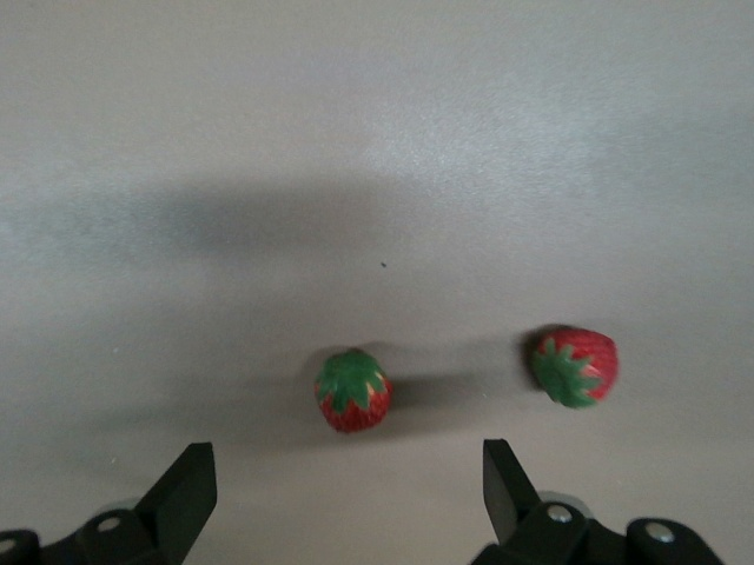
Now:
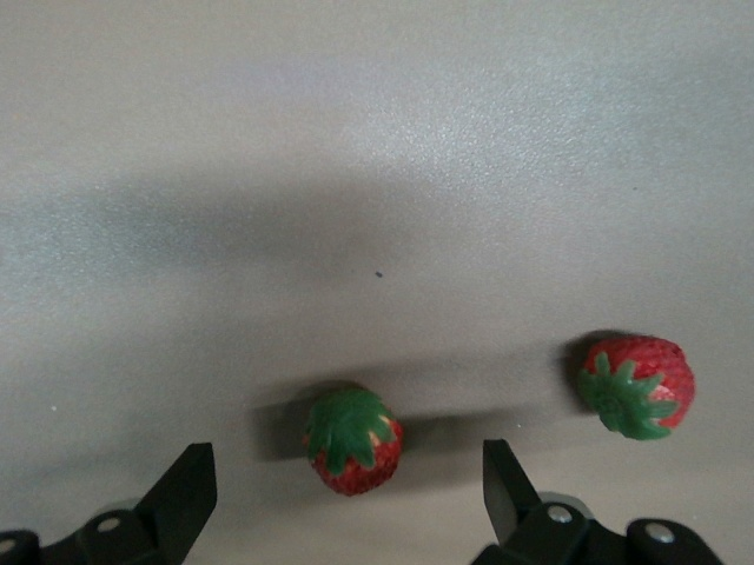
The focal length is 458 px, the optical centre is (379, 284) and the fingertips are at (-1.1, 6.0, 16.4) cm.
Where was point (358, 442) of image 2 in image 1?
[357, 389]
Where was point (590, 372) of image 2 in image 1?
[541, 353]
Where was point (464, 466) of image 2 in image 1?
[438, 422]
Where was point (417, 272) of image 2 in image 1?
[414, 266]
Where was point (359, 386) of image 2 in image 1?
[361, 350]
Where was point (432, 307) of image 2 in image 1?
[423, 295]
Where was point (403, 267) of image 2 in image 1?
[403, 261]
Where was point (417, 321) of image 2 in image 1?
[410, 305]
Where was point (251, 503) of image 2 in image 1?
[265, 442]
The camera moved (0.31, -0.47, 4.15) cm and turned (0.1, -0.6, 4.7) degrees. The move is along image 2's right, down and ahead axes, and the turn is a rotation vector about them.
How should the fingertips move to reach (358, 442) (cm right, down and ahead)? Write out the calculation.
Same point in image 1: (357, 389)
Lens distortion: small
Corrected for the turn = (357, 389) rotated by (-0.1, 0.6, -4.7) degrees = (371, 391)
Shift in y = 391 - 442 = -51 px
Pixels from centre = 391 - 284 = 107 px
Depth = (focal length * move down - pixels from centre * move ahead) / shift = (458 * (-0.47) - 107 * 4.15) / (-51) = (-215.26 - 444.05) / (-51) = -659.31 / (-51) = 12.9 cm
Right of the camera = (x - centre x) * depth / focal length = (358 - 379) * 12.9 / 458 = -0.6 cm
Down from the camera = (y - centre y) * depth / focal length = (442 - 284) * 12.9 / 458 = 4.5 cm
From the fingertips = (right, down, depth) - fingertips = (-0.6, 4.5, 12.9) - (-1.1, 6.0, 16.4) = (0.5, -1.5, -3.5) cm
Would closing now pinch that exact spot? no
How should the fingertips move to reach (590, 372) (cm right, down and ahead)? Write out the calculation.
Same point in image 1: (541, 353)
Lens distortion: small
Corrected for the turn = (541, 353) rotated by (-0.1, 0.6, -4.7) degrees = (552, 340)
Shift in x = 552 - 590 = -38 px
Pixels from centre = 552 - 379 = 173 px
Depth = (focal length * move right - pixels from centre * move ahead) / shift = (458 * 0.31 - 173 * 4.15) / (-38) = (141.98 - 717.95) / (-38) = -575.97 / (-38) = 15.2 cm
Right of the camera = (x - centre x) * depth / focal length = (590 - 379) * 15.2 / 458 = 7.0 cm
Down from the camera = (y - centre y) * depth / focal length = (372 - 284) * 15.2 / 458 = 2.9 cm
From the fingertips = (right, down, depth) - fingertips = (7.0, 2.9, 15.2) - (-1.1, 6.0, 16.4) = (8.1, -3.1, -1.2) cm
Would closing now pinch that exact spot? no
